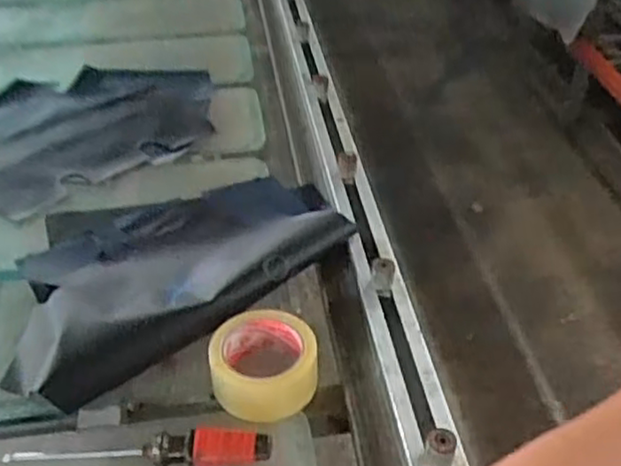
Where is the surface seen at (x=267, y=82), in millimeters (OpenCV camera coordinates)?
(-70, -249, 1173)

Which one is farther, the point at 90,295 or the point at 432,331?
the point at 432,331

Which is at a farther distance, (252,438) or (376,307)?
(376,307)

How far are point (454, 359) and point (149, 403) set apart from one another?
1.22 meters

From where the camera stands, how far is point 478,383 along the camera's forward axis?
5.870 ft

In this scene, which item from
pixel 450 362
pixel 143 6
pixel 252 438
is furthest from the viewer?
pixel 450 362

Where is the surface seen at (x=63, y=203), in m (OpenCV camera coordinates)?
(-0.316, -0.038, 0.910)

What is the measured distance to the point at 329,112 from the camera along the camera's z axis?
107.7 centimetres

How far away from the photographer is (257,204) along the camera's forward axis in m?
0.93

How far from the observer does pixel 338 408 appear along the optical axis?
2.502ft

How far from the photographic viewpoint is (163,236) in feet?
2.90

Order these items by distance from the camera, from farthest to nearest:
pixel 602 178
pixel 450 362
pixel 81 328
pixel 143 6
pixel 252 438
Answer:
pixel 602 178, pixel 450 362, pixel 143 6, pixel 81 328, pixel 252 438

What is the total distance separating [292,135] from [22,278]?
46.6 cm

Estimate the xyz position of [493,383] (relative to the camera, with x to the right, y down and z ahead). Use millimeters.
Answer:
(473, 387, 1816)

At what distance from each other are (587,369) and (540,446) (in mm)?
1605

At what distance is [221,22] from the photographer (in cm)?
152.1

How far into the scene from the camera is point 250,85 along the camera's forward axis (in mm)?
1165

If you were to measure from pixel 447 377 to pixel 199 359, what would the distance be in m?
1.15

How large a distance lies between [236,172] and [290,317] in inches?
12.82

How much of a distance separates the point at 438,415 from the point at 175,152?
55.7 cm

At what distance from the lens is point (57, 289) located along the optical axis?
75.9 centimetres

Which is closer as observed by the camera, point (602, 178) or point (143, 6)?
point (143, 6)

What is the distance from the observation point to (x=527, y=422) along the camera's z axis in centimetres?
176.1
